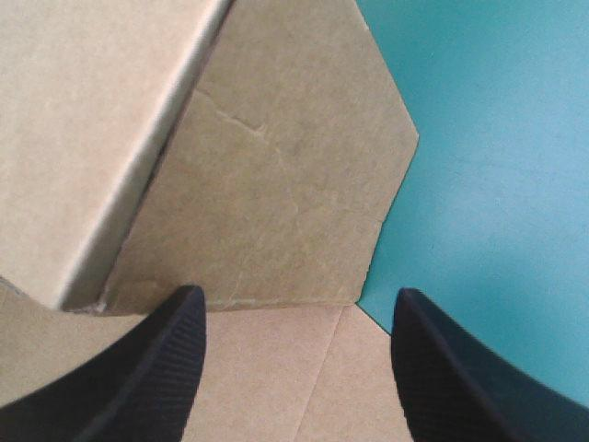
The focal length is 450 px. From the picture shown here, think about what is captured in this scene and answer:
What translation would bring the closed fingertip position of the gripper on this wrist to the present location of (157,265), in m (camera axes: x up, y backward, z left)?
(0.017, 0.016, 0.033)

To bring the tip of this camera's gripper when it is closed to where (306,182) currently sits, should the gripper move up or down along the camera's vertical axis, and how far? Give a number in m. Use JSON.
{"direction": "up", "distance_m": 0.038}

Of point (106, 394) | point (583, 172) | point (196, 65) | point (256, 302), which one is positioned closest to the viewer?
point (106, 394)

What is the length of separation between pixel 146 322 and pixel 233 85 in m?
0.055

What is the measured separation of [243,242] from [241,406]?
0.186 metres

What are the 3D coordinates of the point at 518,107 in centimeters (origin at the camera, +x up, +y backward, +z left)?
(4.8, -23.8, -11.7)

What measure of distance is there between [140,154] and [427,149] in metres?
0.197

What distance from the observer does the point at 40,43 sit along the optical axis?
0.342ft

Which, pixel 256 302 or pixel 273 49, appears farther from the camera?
pixel 256 302

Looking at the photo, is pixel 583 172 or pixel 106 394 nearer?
pixel 106 394

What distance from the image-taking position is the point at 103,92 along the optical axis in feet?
0.310

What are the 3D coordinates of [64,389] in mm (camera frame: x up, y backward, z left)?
(-30, -72, 36)

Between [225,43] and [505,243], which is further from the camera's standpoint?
[505,243]

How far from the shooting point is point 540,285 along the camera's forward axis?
22.6 centimetres

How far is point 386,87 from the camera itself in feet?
0.590

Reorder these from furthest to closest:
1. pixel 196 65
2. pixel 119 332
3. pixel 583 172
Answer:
pixel 119 332 → pixel 583 172 → pixel 196 65

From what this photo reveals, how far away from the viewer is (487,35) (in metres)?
0.248

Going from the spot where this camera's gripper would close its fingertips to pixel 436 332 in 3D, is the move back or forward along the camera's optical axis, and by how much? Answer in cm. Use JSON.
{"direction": "back", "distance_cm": 2.8}

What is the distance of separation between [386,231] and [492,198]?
5.8 cm

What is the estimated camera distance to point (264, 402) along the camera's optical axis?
275mm

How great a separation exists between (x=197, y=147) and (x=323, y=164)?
2.62 inches

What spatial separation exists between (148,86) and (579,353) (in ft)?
0.746

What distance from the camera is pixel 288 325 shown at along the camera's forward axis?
10.82 inches

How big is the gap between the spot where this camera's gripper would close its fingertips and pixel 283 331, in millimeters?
161

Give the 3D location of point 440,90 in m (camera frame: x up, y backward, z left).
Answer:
(0.061, -0.255, -0.082)

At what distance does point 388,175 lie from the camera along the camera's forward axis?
0.767ft

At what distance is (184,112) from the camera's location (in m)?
0.094
